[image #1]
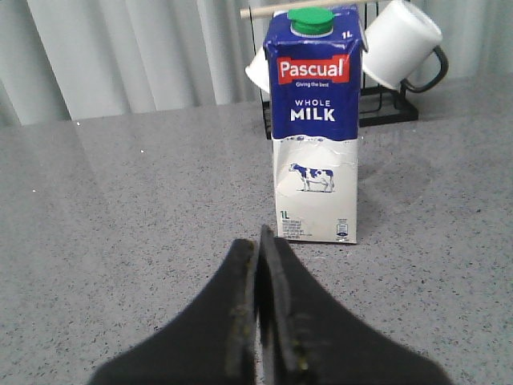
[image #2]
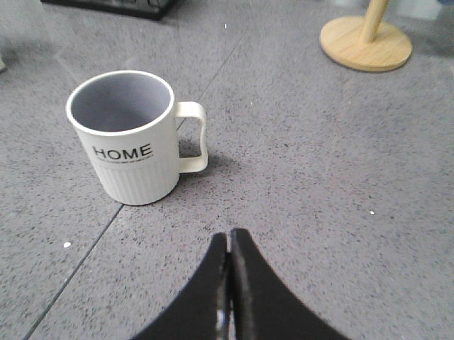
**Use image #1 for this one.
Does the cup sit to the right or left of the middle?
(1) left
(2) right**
(2)

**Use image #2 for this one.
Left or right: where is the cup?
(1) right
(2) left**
(2)

